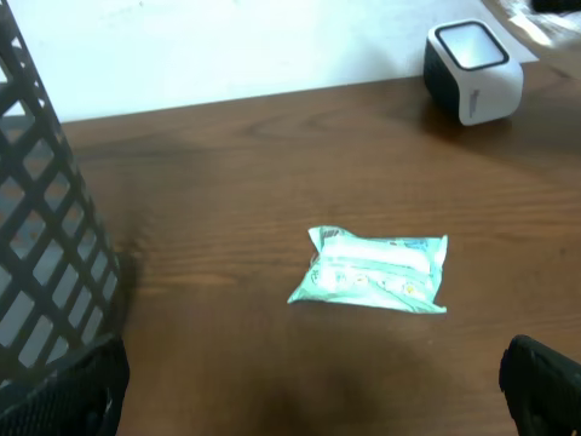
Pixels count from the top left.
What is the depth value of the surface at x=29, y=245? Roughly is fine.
8 inches
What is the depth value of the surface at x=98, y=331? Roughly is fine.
11 inches
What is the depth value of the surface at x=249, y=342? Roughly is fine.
12 inches
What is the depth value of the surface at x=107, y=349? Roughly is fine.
4 inches
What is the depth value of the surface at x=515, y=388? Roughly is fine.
3 inches
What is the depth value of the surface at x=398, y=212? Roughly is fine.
15 inches
